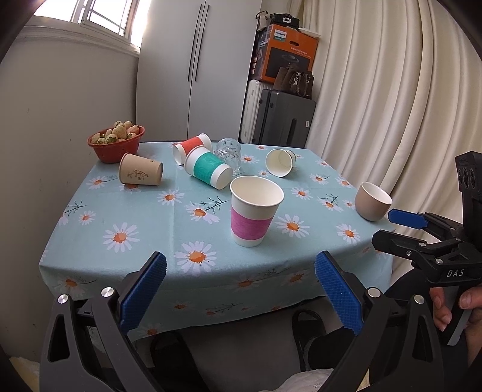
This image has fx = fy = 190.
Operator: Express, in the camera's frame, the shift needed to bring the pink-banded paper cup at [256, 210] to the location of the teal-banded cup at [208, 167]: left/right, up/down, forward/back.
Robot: Left by 8.7 centimeters, up by 8.0 centimeters, forward by 14.2 centimeters.
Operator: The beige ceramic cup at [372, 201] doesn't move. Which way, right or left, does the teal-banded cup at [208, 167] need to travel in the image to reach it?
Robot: Right.
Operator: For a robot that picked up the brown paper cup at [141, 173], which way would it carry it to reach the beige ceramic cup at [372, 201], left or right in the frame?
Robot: Right.
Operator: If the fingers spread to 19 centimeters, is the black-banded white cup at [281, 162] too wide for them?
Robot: No.
